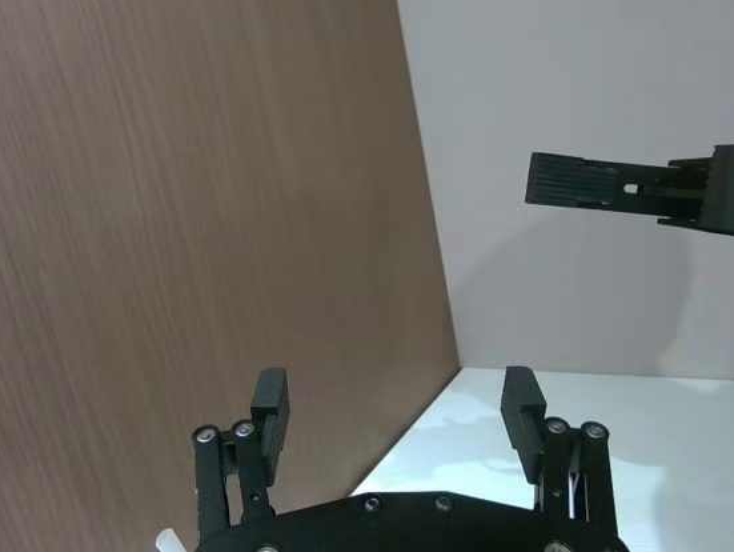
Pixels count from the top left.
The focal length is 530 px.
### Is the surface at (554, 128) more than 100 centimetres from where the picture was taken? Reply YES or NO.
NO

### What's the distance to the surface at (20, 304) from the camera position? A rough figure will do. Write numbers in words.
thirty-two centimetres

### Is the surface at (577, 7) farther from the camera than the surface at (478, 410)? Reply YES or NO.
NO

